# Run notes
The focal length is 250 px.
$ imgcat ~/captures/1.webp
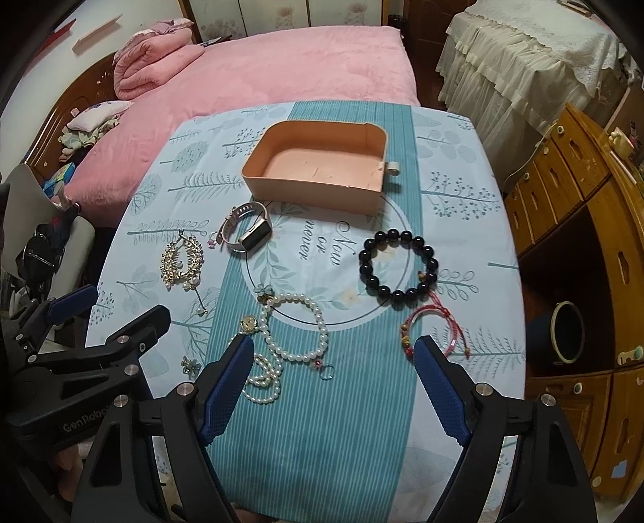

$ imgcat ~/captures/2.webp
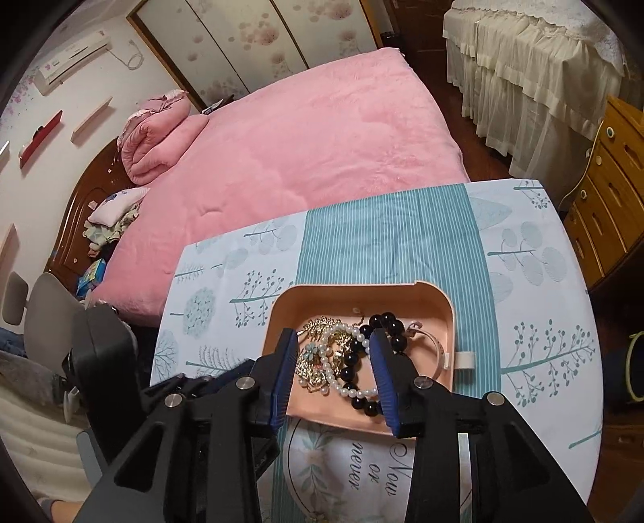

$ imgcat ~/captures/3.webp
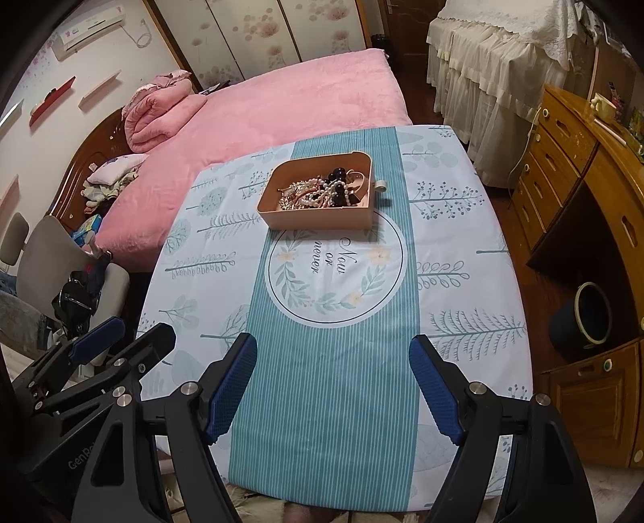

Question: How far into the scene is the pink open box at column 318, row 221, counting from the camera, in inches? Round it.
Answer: 14

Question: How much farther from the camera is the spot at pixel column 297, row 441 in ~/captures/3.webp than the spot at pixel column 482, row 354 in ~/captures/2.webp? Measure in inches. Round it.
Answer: 2

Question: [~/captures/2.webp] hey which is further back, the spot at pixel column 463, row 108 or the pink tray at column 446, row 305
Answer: spot at pixel column 463, row 108

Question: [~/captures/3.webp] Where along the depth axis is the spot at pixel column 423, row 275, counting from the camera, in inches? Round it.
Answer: 12

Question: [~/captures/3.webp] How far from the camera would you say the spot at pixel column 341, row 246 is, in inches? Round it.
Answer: 14

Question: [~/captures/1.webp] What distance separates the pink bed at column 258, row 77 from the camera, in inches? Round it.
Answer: 29

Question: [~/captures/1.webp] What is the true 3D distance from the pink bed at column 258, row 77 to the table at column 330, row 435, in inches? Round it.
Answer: 45

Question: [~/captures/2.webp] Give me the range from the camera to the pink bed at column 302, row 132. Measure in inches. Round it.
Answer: 30

